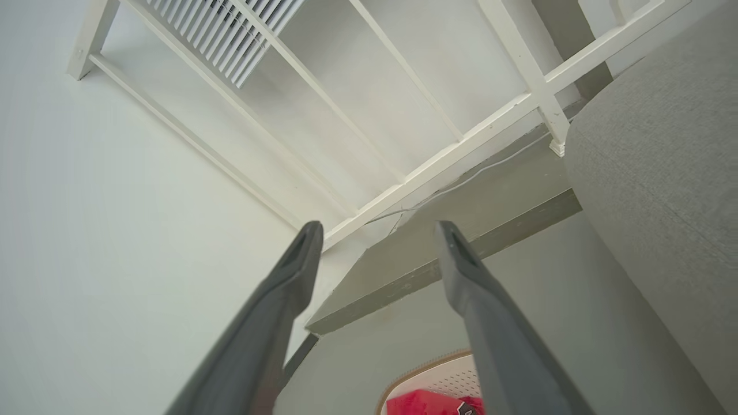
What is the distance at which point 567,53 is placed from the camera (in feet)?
2.57

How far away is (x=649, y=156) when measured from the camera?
0.25 m

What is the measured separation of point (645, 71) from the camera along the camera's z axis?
305 mm

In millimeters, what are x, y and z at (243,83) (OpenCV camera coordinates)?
(-376, -368, 831)

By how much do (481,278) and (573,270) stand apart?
2.030 ft

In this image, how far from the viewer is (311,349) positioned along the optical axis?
3.376 ft

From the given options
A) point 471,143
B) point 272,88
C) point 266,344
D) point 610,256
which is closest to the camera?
point 266,344

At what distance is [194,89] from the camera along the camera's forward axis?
846mm

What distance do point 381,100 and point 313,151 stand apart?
1.015 feet

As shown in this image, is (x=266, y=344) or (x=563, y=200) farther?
(x=563, y=200)

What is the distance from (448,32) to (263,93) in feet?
2.03

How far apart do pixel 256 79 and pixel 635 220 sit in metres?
1.01

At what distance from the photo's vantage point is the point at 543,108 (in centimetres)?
65.2

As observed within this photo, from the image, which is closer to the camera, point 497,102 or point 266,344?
point 266,344

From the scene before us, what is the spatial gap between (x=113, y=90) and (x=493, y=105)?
113.4cm

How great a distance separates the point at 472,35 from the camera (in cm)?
80.5

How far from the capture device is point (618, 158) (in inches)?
11.14

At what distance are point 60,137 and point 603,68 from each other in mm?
1479

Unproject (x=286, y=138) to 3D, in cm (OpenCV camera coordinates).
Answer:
(-29.3, -24.3, 100.3)

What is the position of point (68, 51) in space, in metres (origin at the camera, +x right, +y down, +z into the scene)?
(-0.831, -0.431, 0.720)

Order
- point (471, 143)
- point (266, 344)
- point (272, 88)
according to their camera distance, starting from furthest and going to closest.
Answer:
1. point (272, 88)
2. point (471, 143)
3. point (266, 344)

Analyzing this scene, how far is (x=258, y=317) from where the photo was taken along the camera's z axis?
68mm

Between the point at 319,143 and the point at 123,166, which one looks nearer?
the point at 123,166
